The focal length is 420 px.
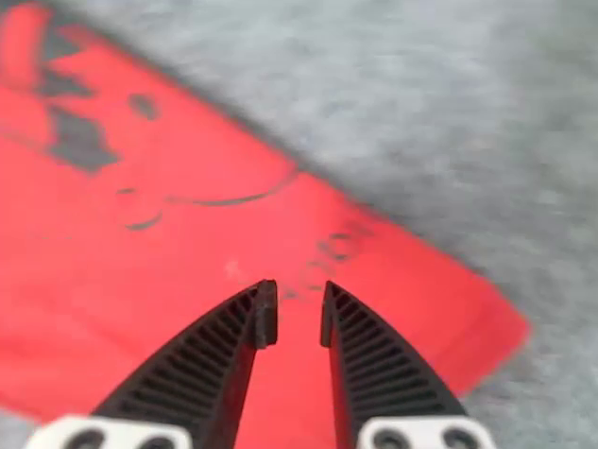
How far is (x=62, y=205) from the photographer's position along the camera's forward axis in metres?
0.160

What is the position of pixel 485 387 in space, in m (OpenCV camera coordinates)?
(0.086, 0.075, 0.195)

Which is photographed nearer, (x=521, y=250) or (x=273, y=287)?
(x=273, y=287)

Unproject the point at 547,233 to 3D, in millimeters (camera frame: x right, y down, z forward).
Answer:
(100, 4, 170)

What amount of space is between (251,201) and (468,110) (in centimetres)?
8.6

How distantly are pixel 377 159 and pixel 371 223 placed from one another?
2.5 centimetres

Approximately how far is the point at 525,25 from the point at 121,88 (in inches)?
5.52

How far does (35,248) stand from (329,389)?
0.135 metres

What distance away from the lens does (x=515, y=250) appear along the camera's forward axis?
172 mm

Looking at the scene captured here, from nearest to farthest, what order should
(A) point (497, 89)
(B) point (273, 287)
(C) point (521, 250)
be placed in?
(B) point (273, 287)
(A) point (497, 89)
(C) point (521, 250)

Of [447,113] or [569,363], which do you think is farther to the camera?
[569,363]

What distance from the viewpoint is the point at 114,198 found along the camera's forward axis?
160 millimetres

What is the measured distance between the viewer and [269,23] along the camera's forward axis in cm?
14.3

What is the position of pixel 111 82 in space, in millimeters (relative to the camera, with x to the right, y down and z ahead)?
(-64, -48, 147)

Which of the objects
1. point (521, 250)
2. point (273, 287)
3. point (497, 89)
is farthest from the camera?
point (521, 250)

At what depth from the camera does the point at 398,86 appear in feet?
0.493

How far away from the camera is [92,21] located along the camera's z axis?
0.462ft

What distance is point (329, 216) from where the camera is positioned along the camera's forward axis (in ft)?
0.542

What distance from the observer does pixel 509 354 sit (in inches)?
7.43

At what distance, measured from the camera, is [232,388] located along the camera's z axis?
0.094m

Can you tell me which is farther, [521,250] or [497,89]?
[521,250]

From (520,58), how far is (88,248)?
6.81 inches

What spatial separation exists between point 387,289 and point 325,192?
5.0 cm
